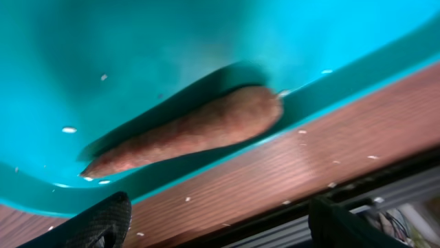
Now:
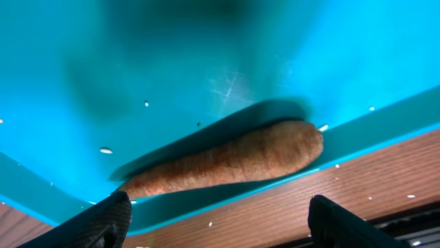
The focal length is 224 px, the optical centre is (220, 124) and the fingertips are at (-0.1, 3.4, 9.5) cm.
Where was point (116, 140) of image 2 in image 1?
[78, 117]
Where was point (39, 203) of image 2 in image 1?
[5, 189]
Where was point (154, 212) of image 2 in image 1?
[126, 188]
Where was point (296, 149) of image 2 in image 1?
[252, 112]
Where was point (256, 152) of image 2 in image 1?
[216, 118]
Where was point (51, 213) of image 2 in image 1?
[20, 198]
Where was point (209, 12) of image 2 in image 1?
out of view
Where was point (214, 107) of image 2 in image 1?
[174, 76]
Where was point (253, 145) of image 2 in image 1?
[212, 112]
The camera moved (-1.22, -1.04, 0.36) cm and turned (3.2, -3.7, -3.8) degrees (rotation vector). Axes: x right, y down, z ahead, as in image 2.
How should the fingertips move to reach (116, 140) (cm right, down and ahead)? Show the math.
Same point in image 1: (78, 117)
Lens distortion: small
Corrected for the turn = (78, 117) rotated by (-3.2, 3.7, 3.8) degrees = (98, 121)
Parallax in y = 121 − 140 = -19 px
Pixels from centre = 121 − 124 = -3 px
Depth = (focal length × move down − pixels from centre × move ahead) ÷ parallax = (224 × (-1.04) − (-3) × 0.36) ÷ (-19) = (-232.96 − (-1.08)) ÷ (-19) = -231.88 ÷ (-19) = 12.2 cm
Right of the camera = (x − centre x) × depth ÷ focal length = (116 − 220) × 12.2 ÷ 224 = -5.7 cm
Down from the camera = (y − centre y) × depth ÷ focal length = (140 − 124) × 12.2 ÷ 224 = 0.9 cm
From the fingertips = (right, down, depth) − fingertips = (-5.7, 0.9, 12.2) − (-0.1, 3.4, 9.5) = (-5.6, -2.5, 2.7) cm
Between the fingers? no
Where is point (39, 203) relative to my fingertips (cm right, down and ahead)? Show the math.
Same point in image 1: (5, 189)
Lens distortion: small
Corrected for the turn = (5, 189) rotated by (-3.2, 3.7, 3.8) degrees = (24, 185)
Parallax in y = 185 − 203 = -18 px
Pixels from centre = 185 − 124 = 61 px
Depth = (focal length × move down − pixels from centre × move ahead) ÷ parallax = (224 × (-1.04) − 61 × 0.36) ÷ (-18) = (-232.96 − 21.96) ÷ (-18) = -254.92 ÷ (-18) = 14.2 cm
Right of the camera = (x − centre x) × depth ÷ focal length = (39 − 220) × 14.2 ÷ 224 = -11.5 cm
Down from the camera = (y − centre y) × depth ÷ focal length = (203 − 124) × 14.2 ÷ 224 = 5.0 cm
From the fingertips = (right, down, depth) − fingertips = (-11.5, 5.0, 14.2) − (-0.1, 3.4, 9.5) = (-11.4, 1.6, 4.7) cm
Between the fingers? no
